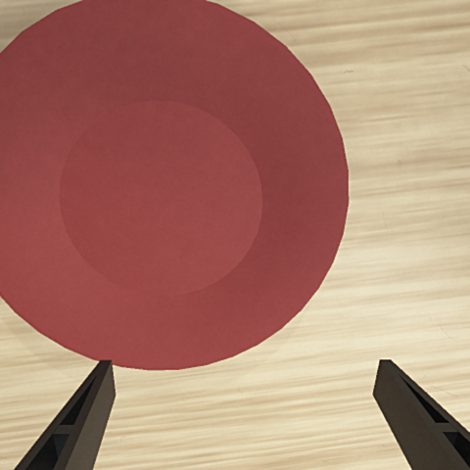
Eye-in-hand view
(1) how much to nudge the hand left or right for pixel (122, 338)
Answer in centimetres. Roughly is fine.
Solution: Taken left-right from the claw, pixel (122, 338) is located 6 centimeters to the left.
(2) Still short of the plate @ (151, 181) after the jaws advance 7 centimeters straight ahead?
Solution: Yes
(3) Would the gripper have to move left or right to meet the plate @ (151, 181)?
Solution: To grasp the plate @ (151, 181), the jaws have to slide left.
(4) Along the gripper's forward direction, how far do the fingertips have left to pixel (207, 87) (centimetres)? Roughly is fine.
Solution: The gripper's remaining advance to be level with pixel (207, 87) is 10 centimeters.
